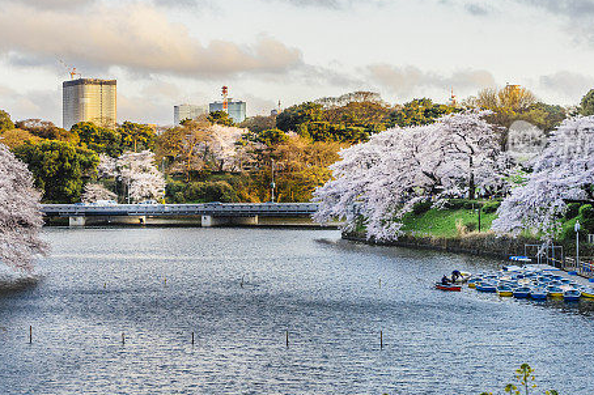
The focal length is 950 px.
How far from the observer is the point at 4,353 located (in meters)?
44.7

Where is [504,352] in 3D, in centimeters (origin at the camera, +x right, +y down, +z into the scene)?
(992, 740, 4609)

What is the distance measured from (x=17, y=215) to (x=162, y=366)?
2891 centimetres

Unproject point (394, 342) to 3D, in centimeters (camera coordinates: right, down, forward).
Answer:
(495, 734, 4882)

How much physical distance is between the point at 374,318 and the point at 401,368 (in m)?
14.3

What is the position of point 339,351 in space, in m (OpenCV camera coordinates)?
(2.05, 7.42, 46.41)

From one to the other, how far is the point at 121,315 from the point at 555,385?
27.9 m

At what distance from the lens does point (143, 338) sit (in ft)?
163

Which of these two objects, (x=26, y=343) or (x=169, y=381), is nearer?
(x=169, y=381)

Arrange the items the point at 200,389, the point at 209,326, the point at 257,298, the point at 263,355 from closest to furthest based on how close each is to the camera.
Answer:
1. the point at 200,389
2. the point at 263,355
3. the point at 209,326
4. the point at 257,298

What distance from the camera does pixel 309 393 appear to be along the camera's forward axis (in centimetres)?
3774

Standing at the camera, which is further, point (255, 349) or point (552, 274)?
point (552, 274)

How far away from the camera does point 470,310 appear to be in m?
59.5

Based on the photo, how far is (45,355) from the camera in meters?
44.7

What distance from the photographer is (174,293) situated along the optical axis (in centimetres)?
6804

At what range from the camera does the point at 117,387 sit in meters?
38.4

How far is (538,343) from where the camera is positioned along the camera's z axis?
48.7 metres

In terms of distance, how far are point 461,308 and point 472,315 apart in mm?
3221

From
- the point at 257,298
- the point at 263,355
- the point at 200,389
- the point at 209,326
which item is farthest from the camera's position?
the point at 257,298

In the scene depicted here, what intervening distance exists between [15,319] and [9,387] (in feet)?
58.1

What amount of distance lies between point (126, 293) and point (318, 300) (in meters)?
14.0

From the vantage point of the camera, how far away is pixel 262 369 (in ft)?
138

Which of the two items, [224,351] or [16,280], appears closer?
[224,351]
